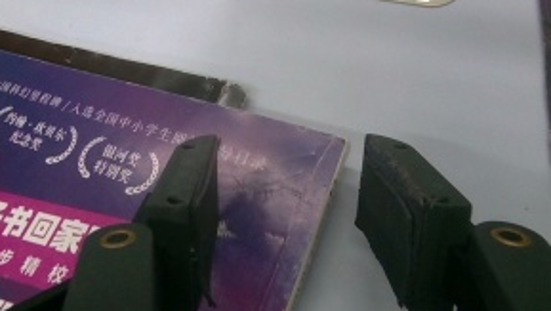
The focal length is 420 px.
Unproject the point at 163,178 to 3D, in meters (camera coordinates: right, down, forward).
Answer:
(-0.022, 0.004, 0.079)

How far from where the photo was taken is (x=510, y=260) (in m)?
0.062

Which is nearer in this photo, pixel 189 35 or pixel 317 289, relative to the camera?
pixel 317 289

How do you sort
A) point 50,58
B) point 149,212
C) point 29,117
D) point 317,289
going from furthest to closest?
point 50,58 > point 29,117 > point 317,289 > point 149,212

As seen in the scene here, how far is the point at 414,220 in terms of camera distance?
73mm

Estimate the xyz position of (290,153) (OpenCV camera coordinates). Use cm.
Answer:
(0.4, -0.1, 12.6)

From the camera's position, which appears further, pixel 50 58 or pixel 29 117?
pixel 50 58

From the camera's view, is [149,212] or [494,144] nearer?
[149,212]

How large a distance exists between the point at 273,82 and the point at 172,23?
0.054m

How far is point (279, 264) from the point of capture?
116mm

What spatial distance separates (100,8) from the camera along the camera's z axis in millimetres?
178

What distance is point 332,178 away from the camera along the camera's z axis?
122 millimetres

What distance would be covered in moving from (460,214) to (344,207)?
56 mm

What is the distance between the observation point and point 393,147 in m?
0.089

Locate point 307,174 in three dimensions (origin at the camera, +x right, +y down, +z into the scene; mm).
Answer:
(9, 6, 124)

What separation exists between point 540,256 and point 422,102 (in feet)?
0.253

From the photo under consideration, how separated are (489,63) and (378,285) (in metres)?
0.079

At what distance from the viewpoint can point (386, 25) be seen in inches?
5.81

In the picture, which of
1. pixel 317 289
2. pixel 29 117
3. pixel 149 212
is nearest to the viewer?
pixel 149 212

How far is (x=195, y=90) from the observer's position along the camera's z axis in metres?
0.142

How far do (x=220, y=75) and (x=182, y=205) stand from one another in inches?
3.49

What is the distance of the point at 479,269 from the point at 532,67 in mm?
95

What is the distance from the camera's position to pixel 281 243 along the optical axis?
0.118m
